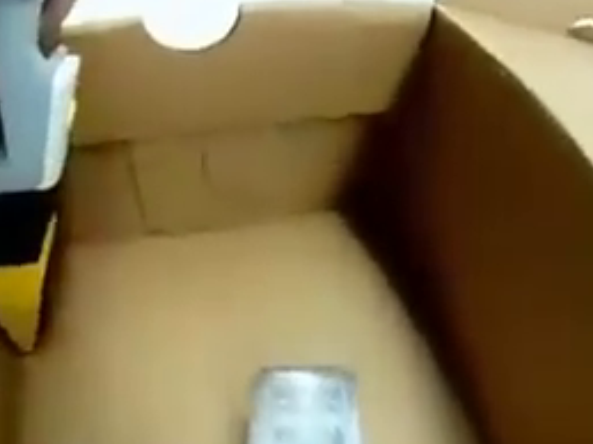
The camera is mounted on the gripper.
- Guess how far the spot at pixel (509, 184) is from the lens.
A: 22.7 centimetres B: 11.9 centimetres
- B
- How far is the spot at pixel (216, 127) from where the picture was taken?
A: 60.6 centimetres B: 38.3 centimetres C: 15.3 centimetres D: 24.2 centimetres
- C
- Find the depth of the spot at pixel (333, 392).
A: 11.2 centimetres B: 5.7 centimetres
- A
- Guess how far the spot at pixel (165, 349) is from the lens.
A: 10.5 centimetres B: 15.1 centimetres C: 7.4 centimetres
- B
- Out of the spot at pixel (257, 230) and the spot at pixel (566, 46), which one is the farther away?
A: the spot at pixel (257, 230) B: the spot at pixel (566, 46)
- A
